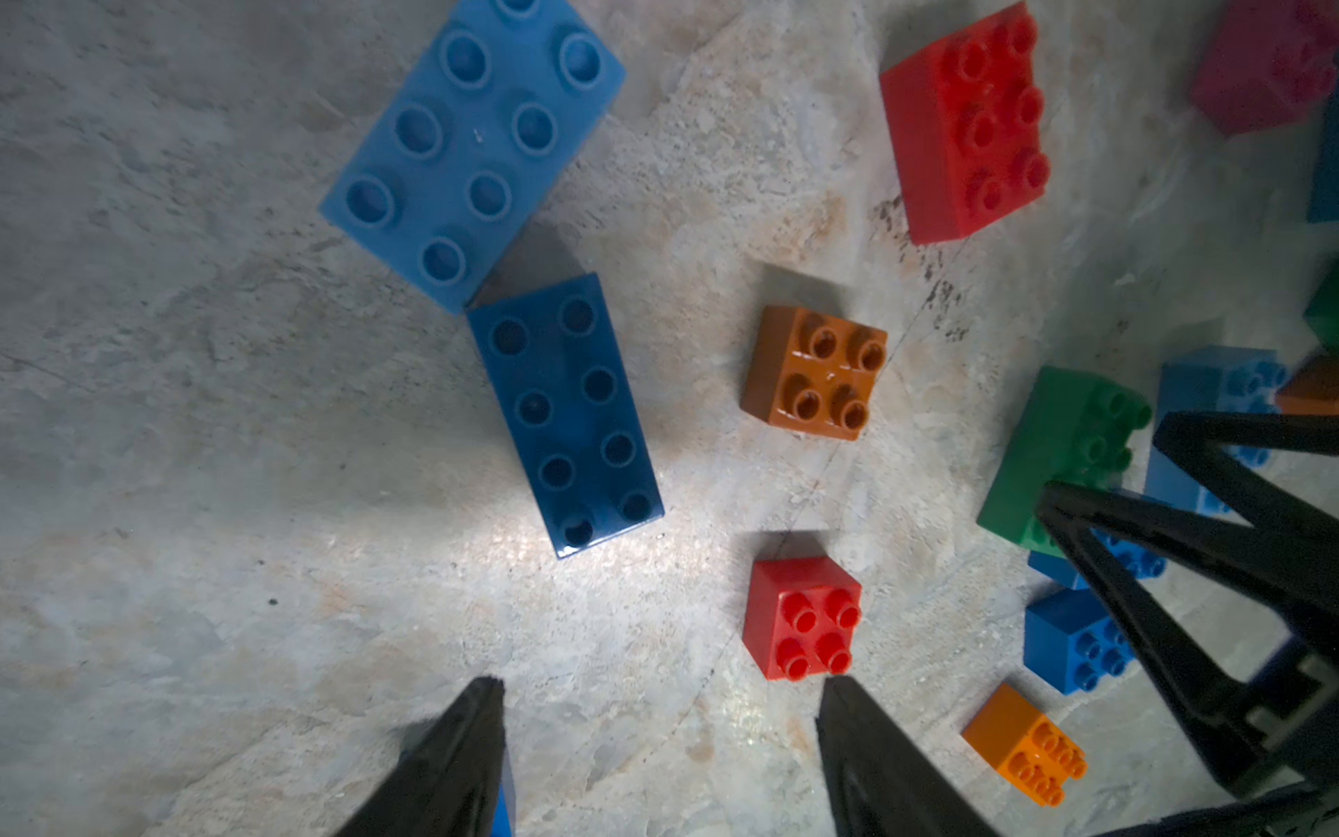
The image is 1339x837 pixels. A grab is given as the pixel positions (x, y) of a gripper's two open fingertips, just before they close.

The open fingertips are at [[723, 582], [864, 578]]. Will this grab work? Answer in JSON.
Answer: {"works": true}

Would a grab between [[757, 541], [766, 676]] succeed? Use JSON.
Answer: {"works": true}

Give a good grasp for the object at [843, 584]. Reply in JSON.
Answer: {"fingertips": [[727, 711], [863, 501]]}

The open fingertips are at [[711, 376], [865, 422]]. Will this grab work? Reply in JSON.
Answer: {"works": true}

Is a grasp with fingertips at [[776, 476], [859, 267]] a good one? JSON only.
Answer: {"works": true}

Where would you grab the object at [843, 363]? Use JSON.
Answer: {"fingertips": [[770, 481], [852, 255]]}

